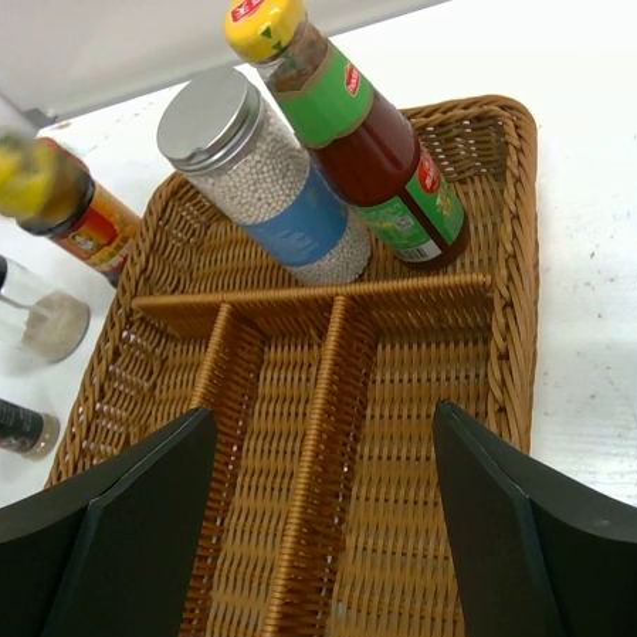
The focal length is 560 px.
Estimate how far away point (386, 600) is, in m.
0.29
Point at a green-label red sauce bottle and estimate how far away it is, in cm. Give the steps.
Pixel: (382, 170)
Edges: (312, 153), (387, 100)
Apparent size = √((387 − 312)² + (153 − 100)²) = 92 px
Real size ≈ 4.3 cm
Distance from the camera = focal length × real size / apparent size = 560 × 4.3 / 92 = 26.2 cm
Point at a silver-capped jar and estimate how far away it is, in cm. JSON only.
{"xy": [220, 134], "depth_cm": 26.2}
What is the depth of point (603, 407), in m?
0.29
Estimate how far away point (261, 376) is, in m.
0.38
